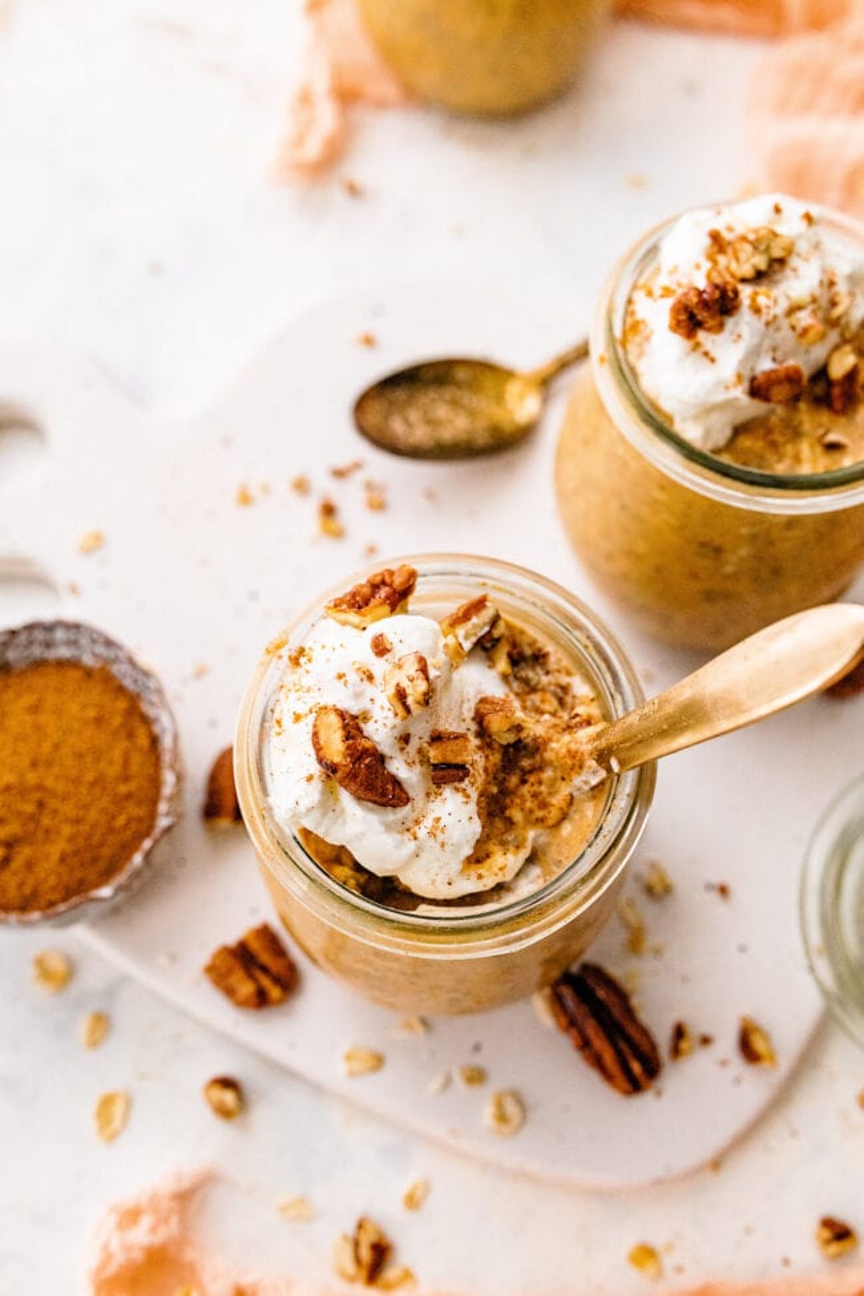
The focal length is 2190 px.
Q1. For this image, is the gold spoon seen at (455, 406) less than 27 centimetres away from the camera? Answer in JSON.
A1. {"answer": false}

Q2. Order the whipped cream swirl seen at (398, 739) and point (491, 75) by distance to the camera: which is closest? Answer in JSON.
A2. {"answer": "whipped cream swirl seen at (398, 739)"}

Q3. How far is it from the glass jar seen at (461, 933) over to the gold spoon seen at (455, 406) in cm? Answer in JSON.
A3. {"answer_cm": 16.4}

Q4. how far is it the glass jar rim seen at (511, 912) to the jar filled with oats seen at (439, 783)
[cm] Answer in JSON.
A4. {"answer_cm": 2.7}

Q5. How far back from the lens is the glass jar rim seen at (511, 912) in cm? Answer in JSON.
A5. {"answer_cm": 40.6}

